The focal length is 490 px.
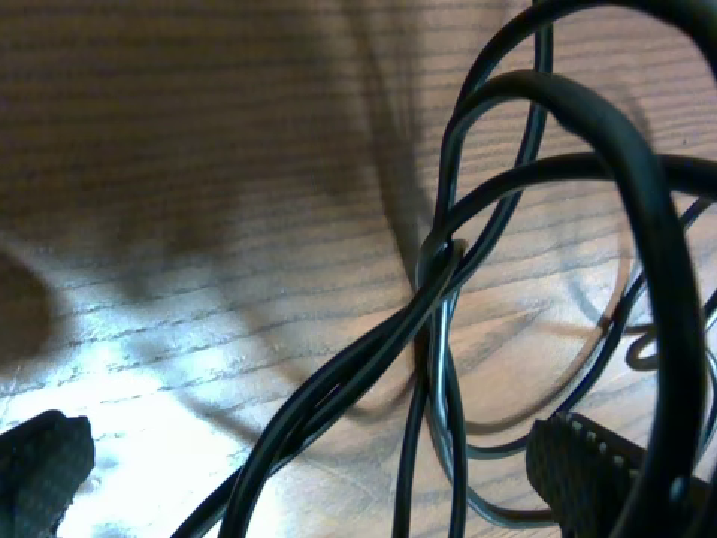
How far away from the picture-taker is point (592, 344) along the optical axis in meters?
0.21

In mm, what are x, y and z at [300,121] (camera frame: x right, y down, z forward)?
(-15, -37, 122)

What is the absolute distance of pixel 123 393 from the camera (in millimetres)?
116

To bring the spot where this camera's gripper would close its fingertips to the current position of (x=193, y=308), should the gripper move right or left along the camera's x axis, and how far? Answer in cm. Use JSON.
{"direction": "left", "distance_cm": 3.2}

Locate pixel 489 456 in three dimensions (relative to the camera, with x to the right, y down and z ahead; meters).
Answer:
(0.050, 0.073, 0.194)

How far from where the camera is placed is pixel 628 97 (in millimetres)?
184

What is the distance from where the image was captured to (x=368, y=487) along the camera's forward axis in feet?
0.55

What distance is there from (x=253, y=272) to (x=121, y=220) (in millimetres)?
35

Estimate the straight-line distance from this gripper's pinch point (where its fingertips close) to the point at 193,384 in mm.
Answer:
45

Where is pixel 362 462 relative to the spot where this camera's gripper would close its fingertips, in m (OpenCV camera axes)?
(0.011, 0.031, 0.068)

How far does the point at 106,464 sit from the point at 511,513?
16.7cm

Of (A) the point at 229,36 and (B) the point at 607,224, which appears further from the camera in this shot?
(B) the point at 607,224

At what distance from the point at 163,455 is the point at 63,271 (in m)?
0.06

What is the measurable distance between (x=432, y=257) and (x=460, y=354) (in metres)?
0.05

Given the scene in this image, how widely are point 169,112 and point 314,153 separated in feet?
0.12

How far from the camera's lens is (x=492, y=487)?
0.20 meters

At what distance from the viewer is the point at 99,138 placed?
0.10 m

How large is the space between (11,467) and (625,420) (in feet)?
0.84

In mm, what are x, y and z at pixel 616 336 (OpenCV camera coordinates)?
(110, 29, 218)

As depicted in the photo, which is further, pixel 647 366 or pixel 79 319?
pixel 647 366

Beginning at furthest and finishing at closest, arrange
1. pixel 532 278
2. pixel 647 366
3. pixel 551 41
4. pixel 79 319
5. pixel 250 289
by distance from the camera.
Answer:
1. pixel 647 366
2. pixel 532 278
3. pixel 551 41
4. pixel 250 289
5. pixel 79 319

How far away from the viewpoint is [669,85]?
19.4cm

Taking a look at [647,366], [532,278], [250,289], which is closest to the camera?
[250,289]

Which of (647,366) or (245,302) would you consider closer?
(245,302)

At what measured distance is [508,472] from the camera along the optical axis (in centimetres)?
20.7

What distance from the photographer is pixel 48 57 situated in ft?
0.30

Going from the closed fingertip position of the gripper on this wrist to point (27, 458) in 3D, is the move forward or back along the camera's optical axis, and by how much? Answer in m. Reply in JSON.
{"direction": "back", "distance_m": 0.018}
